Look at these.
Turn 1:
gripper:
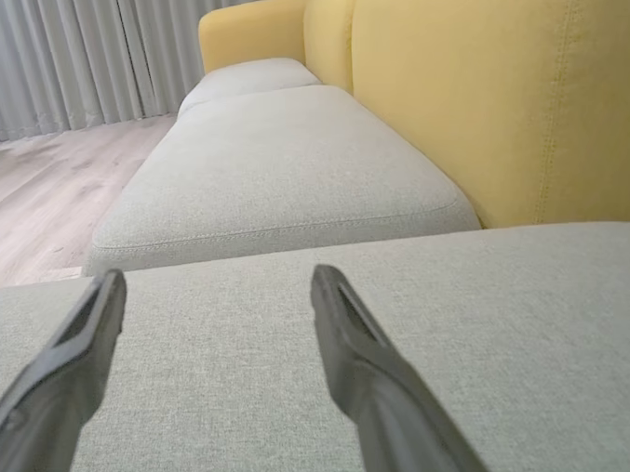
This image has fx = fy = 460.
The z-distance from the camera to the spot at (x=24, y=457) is 56mm.
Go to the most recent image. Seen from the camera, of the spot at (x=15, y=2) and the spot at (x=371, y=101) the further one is the spot at (x=15, y=2).
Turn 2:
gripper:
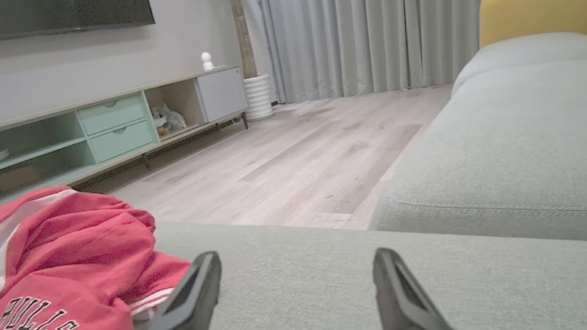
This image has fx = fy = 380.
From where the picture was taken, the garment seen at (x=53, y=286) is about 228mm away.
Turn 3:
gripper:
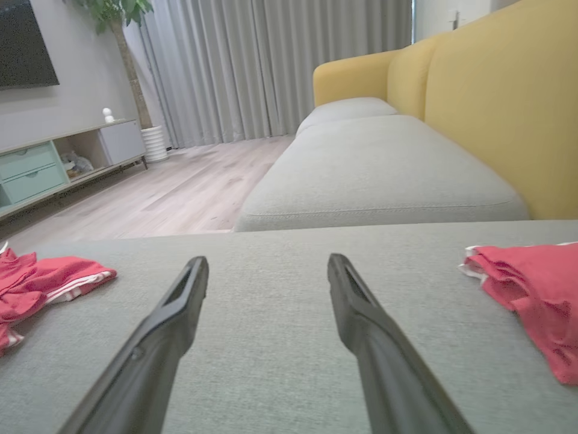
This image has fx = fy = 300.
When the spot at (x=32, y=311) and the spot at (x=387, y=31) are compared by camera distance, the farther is the spot at (x=387, y=31).
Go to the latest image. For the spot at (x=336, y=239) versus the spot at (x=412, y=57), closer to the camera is the spot at (x=336, y=239).
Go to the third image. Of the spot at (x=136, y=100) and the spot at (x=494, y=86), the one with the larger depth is the spot at (x=136, y=100).
